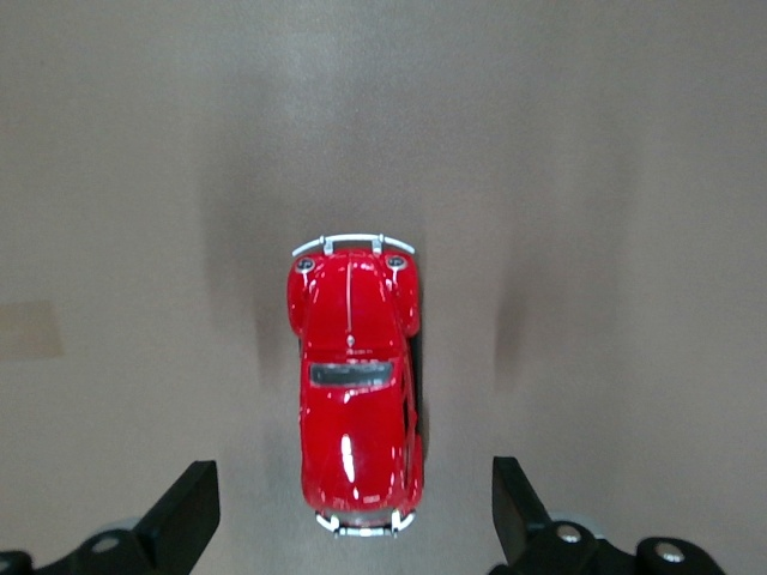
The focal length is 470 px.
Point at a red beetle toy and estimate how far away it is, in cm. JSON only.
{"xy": [354, 395], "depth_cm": 15.1}
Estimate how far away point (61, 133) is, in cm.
16.9
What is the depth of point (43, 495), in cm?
19.6
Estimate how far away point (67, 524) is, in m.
0.199
